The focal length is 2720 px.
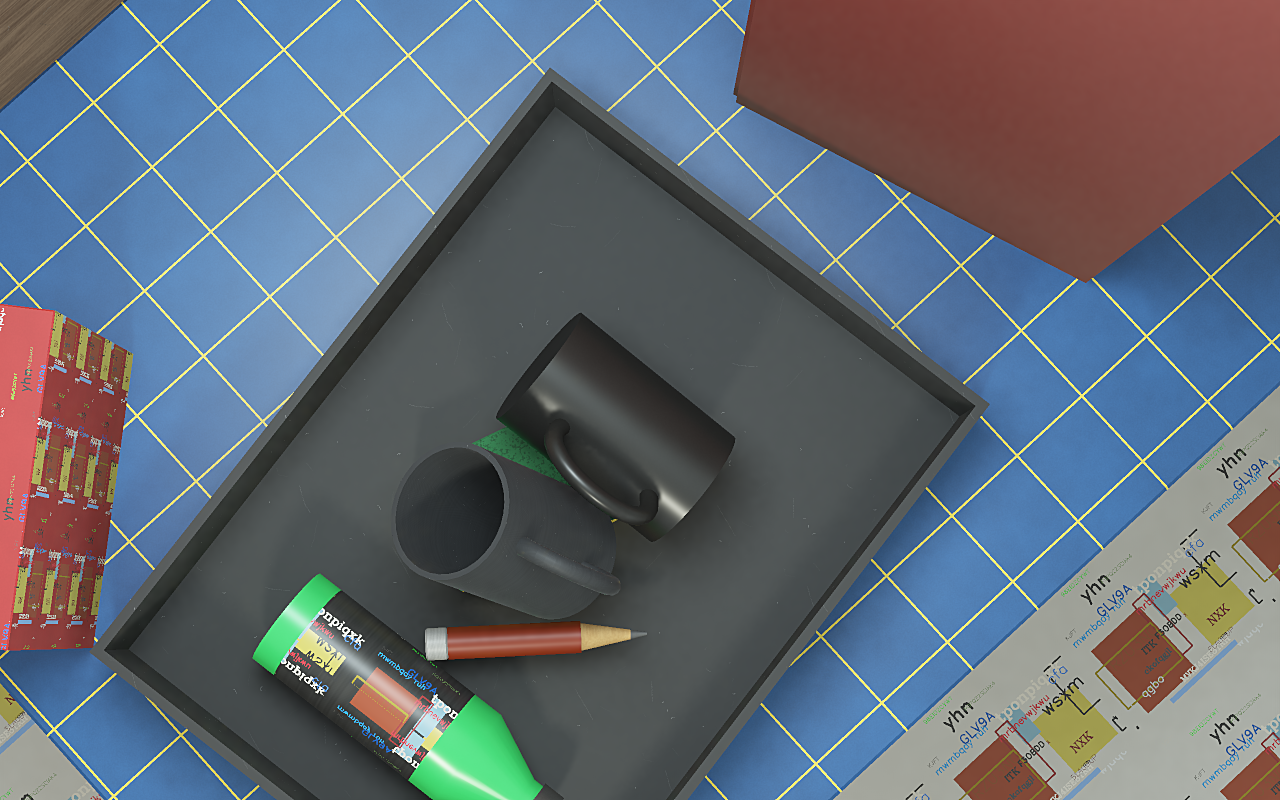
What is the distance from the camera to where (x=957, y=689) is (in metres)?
2.285

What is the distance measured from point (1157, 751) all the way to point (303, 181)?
1.052m

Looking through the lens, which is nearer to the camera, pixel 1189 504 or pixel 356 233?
pixel 356 233

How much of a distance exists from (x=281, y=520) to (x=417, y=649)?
111mm

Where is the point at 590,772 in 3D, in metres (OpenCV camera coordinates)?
(-0.028, 0.208, 1.517)

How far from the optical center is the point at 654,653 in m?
1.522

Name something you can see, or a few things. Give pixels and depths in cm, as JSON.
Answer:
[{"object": "mug", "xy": [530, 546], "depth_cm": 137.0}]

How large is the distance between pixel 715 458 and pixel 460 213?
20.6cm

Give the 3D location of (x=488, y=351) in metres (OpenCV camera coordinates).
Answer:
(-0.086, -0.027, 1.536)

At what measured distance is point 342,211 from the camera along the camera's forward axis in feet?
5.072

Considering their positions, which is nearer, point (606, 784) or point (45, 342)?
point (45, 342)

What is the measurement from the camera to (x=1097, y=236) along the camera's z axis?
4.646ft

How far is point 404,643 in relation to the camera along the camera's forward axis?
1484mm

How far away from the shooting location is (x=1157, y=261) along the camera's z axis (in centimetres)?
154.5

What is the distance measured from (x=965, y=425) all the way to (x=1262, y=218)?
23.1 cm

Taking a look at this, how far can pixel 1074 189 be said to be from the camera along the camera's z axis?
1.343 m

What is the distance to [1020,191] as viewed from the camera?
140.6 centimetres

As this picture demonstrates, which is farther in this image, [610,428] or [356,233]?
[356,233]
